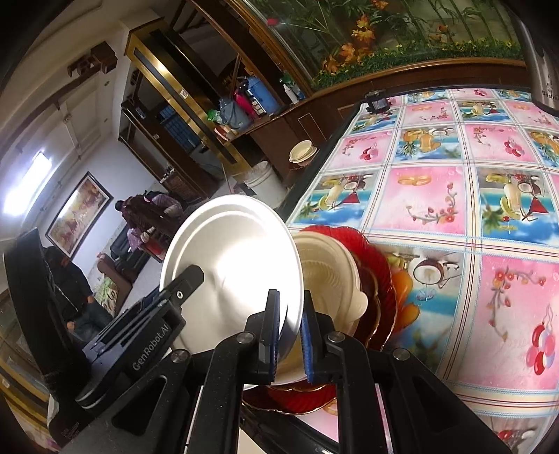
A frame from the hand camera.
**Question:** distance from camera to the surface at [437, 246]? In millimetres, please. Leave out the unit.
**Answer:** 191

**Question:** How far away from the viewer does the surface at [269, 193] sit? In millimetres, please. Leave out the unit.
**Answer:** 1992

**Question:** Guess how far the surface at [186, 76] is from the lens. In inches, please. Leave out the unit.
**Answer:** 59.3

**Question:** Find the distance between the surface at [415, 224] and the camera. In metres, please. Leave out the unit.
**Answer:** 0.226

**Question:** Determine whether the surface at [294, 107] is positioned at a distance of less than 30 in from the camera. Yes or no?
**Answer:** No

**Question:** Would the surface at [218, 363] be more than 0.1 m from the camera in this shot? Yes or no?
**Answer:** No

